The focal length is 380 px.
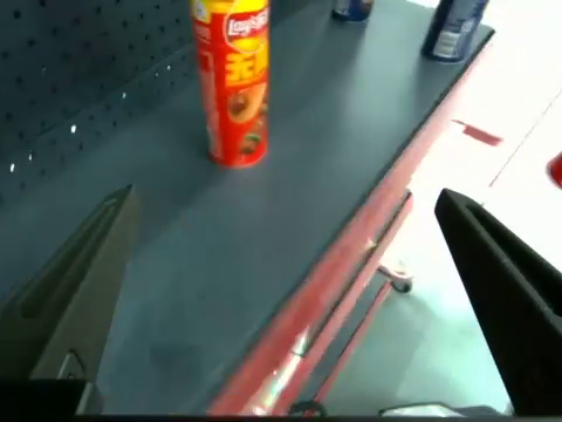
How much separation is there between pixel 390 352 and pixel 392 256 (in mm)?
318

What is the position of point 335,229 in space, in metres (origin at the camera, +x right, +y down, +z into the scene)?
(0.053, 0.018, 0.382)

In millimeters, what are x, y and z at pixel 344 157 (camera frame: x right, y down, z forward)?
(72, -61, 446)

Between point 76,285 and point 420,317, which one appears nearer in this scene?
point 76,285

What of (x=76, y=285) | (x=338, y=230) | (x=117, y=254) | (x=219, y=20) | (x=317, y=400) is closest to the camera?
(x=76, y=285)

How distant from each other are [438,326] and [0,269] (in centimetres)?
132.4

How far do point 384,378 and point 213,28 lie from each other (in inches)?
47.00

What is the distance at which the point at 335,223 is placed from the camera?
15.21 inches

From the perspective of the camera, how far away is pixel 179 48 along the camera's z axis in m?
0.497

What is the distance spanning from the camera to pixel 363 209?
0.401 metres

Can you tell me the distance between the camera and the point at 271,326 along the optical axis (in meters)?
0.320

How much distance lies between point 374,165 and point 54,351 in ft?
1.320

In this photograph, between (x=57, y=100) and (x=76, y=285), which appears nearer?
(x=76, y=285)

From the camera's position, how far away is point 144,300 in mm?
332

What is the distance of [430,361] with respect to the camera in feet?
4.165

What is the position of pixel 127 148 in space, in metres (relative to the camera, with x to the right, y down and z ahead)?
(-0.186, -0.075, 0.454)

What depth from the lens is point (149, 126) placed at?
1.575 feet

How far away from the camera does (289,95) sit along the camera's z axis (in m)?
0.524

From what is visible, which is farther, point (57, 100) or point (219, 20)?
point (57, 100)

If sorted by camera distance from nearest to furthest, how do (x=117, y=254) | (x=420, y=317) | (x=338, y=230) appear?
(x=117, y=254) < (x=338, y=230) < (x=420, y=317)

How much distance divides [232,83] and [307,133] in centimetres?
14.2

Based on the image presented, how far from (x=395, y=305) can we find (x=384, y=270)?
153 mm

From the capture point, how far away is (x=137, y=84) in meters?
0.465
